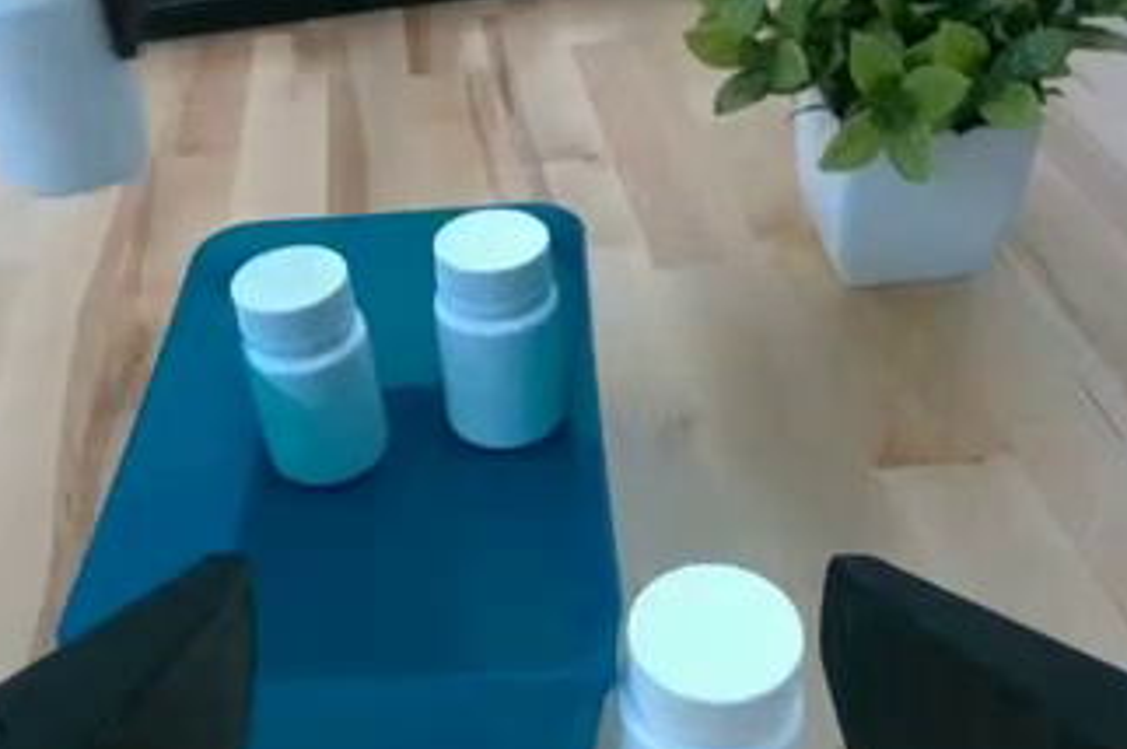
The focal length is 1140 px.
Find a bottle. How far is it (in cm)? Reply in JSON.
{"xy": [309, 358], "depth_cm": 34.1}
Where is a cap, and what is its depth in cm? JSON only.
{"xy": [488, 250], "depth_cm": 34.2}
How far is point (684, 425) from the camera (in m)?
0.383
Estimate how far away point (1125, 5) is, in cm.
33.6
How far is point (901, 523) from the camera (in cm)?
34.1
